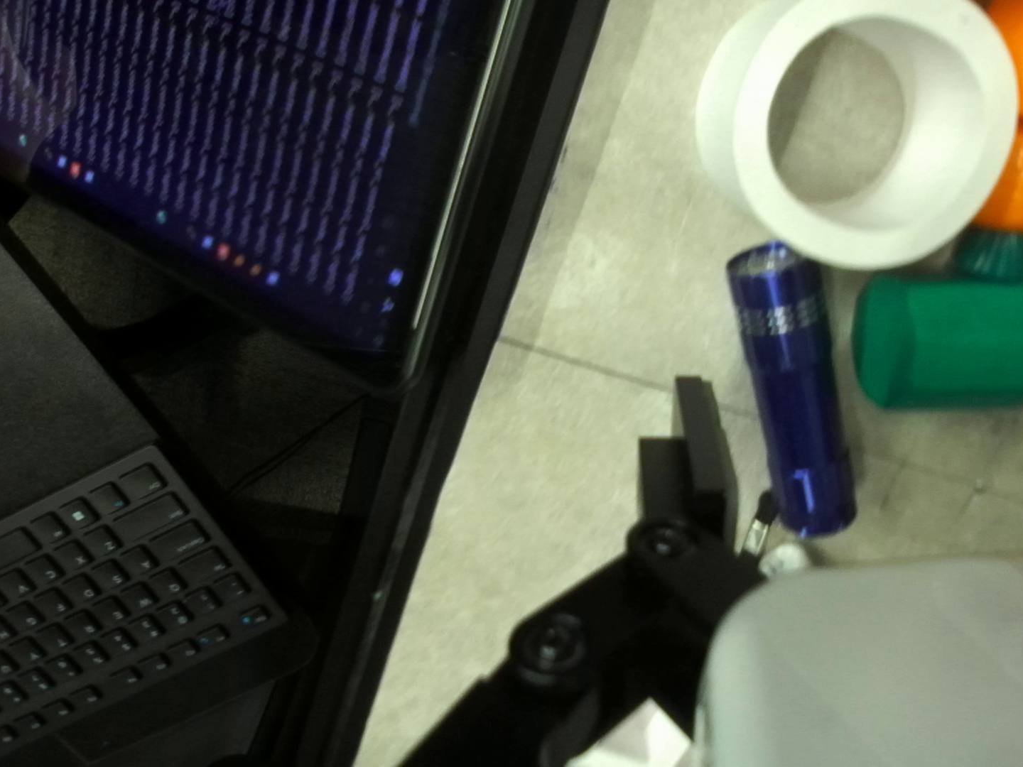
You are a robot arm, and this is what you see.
(1) Estimate the distance from the camera to the laptop keyboard.
Solution: 16.8 in
(2) What is the longest measurement of the blue flashlight?
Solution: 3.6 in
(3) Compared to 0.4 in, is the blue flashlight wider?
Solution: yes
(4) What distance is the blue flashlight from the camera at?
Solution: 8.5 in
(5) Please determine how far apart the laptop keyboard at (74, 596) and the green cylinder at (955, 344) are.
Solution: 18.4 in
